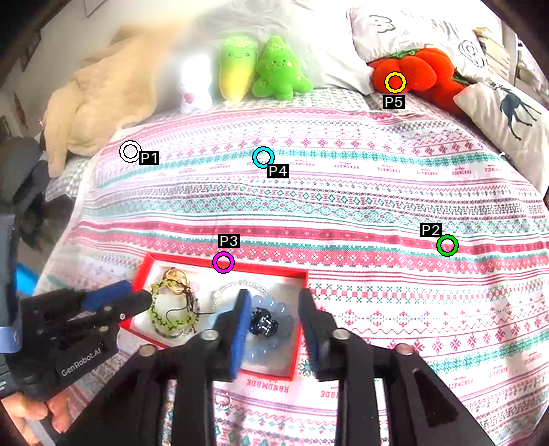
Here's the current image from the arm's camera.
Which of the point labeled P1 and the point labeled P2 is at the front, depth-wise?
The point labeled P2.

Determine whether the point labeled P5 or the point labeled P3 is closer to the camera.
The point labeled P3.

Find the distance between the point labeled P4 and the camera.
About 329 mm.

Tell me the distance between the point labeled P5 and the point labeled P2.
About 566 mm.

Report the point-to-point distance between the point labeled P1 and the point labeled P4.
About 390 mm.

